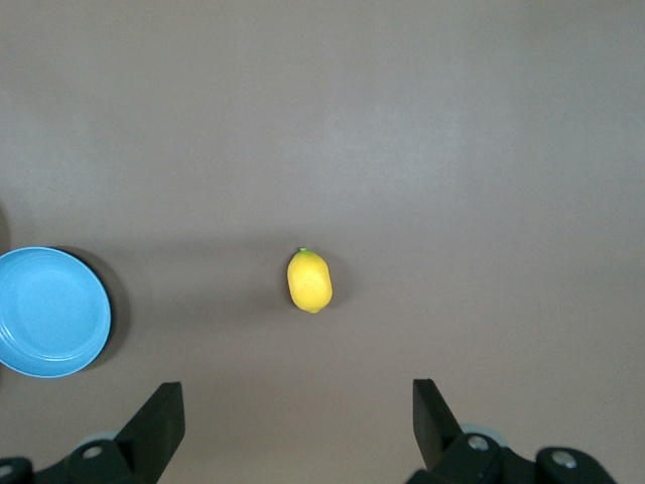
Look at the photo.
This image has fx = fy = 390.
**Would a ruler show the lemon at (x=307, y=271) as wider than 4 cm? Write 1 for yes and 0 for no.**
1

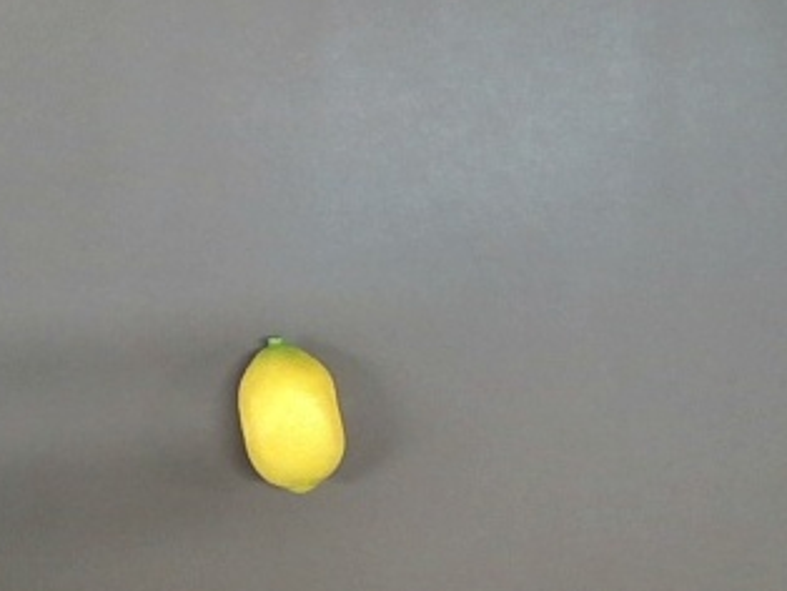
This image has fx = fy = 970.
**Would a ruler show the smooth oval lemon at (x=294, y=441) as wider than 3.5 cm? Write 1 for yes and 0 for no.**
1

